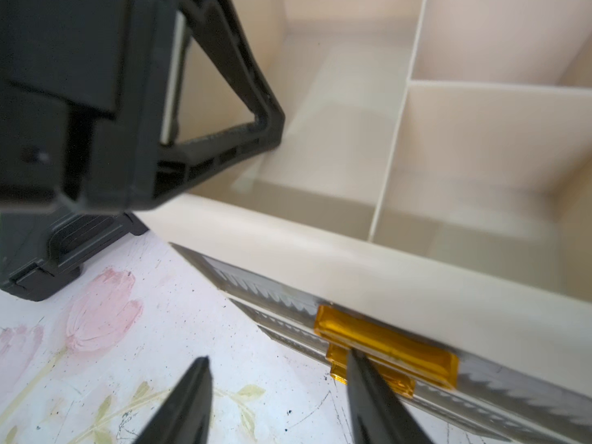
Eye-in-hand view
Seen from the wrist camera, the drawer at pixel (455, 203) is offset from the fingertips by 6.3 cm to the right.
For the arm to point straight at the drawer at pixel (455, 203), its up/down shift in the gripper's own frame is 4.7 cm up.
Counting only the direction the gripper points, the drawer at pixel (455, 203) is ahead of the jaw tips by 2.8 cm.
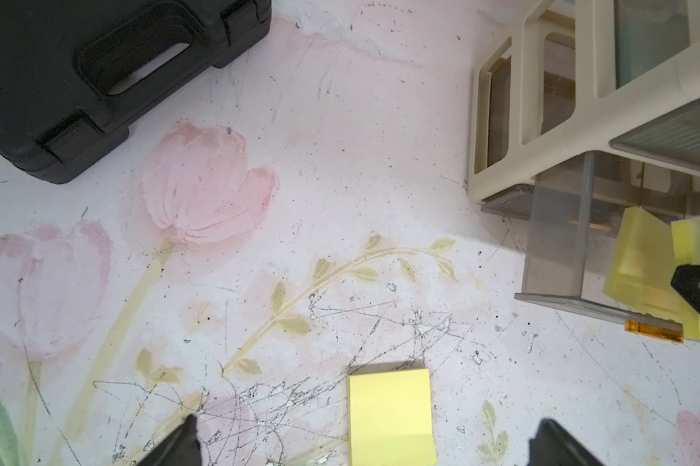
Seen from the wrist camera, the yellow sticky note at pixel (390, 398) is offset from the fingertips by 2.1 cm to the right.
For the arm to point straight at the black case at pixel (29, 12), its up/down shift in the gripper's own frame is 10.5 cm up.
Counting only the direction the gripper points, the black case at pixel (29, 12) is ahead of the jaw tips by 22.7 cm.
